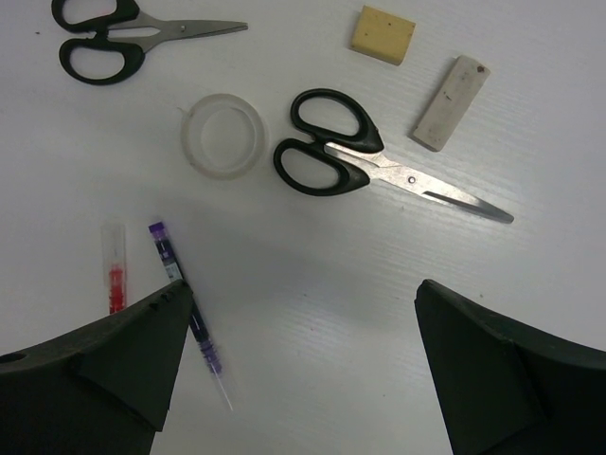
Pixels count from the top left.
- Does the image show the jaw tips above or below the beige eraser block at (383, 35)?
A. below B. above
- A
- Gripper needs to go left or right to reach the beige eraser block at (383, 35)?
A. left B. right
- B
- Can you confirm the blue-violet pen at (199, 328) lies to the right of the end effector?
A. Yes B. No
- B
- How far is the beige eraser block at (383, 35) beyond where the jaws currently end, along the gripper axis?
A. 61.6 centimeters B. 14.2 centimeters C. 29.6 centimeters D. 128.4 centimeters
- B
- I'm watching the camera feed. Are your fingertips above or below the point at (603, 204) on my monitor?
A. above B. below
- B
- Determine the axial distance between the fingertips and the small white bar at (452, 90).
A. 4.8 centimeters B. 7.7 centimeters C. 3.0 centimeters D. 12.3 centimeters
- D
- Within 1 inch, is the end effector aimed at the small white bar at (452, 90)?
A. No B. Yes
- A
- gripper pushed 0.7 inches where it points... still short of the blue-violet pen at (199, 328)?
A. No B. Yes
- B
